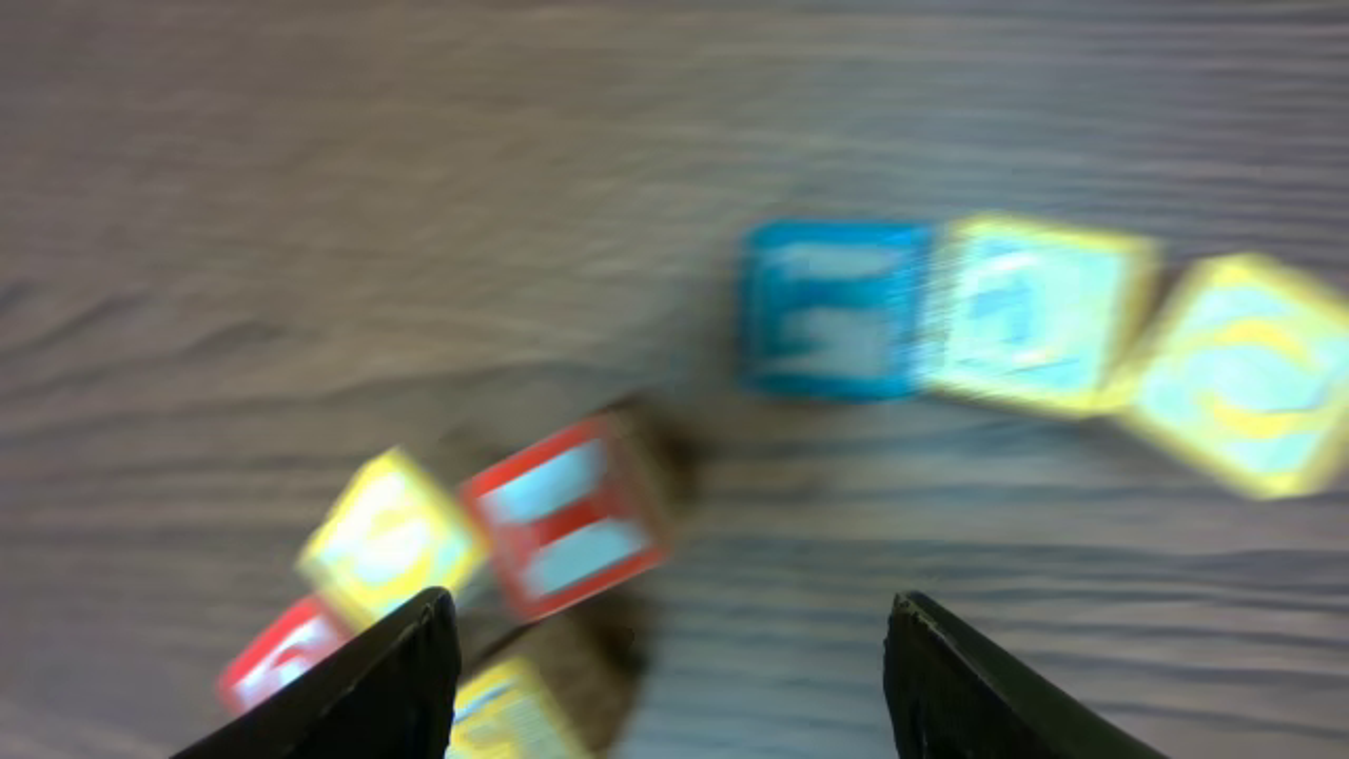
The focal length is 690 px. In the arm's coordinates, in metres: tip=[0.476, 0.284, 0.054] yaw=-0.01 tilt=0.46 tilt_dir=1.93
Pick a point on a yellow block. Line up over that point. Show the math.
Yellow block: pixel (395, 545)
Where the gripper would land: (715, 532)
Error right in the image ~ -0.060 m
Error up in the image ~ 0.001 m
Image right, in the arm's axes = (cos(yaw), sin(yaw)) = (cos(-0.01), sin(-0.01)) = (1.000, -0.010)
Image up, in the arm's axes = (-sin(yaw), cos(yaw)) = (0.010, 1.000)
Move = error right * image right + error up * image up = -0.060 * (1.000, -0.010) + 0.001 * (0.010, 1.000) = (-0.060, 0.002) m
New position = tip + move = (0.476, 0.284) + (-0.060, 0.002) = (0.416, 0.286) m
Distance to move = sqrt((-0.060)**2 + 0.002**2) = 0.060 m
Lined up already (within 0.02 m)? 0.060 >= 0.02, so no
